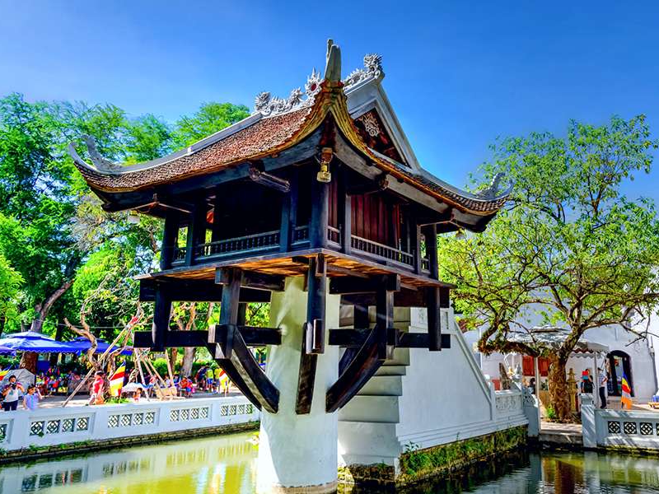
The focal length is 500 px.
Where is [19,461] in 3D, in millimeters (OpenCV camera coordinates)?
(-6584, 4557, 10759)

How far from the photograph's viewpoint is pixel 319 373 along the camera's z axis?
8.31 m

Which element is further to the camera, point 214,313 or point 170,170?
point 214,313

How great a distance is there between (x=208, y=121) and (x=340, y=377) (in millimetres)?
17976

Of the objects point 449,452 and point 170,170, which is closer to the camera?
point 170,170

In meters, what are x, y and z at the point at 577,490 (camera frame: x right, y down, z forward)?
(4.73, 4.65, 9.47)

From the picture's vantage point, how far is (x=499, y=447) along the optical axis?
43.9 feet

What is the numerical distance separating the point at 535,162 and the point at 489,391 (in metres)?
7.40

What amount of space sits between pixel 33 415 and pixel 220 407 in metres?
5.75

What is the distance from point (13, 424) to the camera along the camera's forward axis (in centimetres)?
1094

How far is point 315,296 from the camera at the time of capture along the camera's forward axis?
23.0ft

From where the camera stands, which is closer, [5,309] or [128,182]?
[128,182]

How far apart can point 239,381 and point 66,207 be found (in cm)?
1986

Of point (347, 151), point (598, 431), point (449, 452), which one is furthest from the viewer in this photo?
point (598, 431)

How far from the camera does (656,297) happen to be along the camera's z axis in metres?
14.4

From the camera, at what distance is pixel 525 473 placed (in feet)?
36.8

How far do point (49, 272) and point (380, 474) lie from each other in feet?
67.5

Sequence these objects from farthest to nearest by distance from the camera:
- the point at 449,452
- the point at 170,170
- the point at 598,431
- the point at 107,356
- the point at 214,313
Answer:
the point at 214,313 → the point at 107,356 → the point at 598,431 → the point at 449,452 → the point at 170,170

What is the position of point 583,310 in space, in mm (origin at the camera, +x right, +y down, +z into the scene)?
(9671, 2428, 18842)

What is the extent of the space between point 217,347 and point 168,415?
8.25 m

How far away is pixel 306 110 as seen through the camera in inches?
381

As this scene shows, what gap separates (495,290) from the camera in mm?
14989

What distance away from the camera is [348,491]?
934cm
